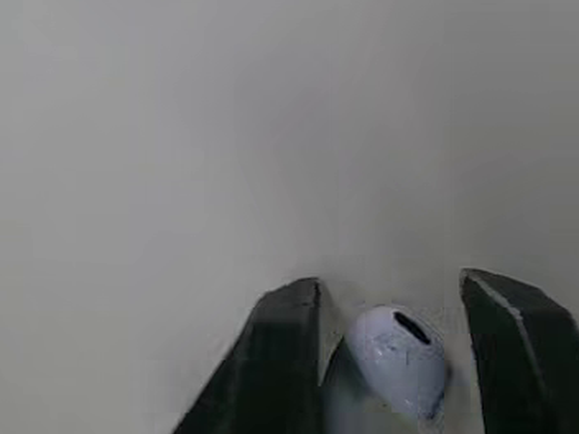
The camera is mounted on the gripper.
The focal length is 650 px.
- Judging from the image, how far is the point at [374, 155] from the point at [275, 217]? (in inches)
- 0.7 in
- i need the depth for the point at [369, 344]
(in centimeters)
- 9.5 cm
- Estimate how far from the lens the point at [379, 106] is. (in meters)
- 0.101 m
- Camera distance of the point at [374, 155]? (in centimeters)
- 10.1 cm
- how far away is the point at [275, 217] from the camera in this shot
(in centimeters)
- 10.4 cm
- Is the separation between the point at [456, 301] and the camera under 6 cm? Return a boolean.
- false
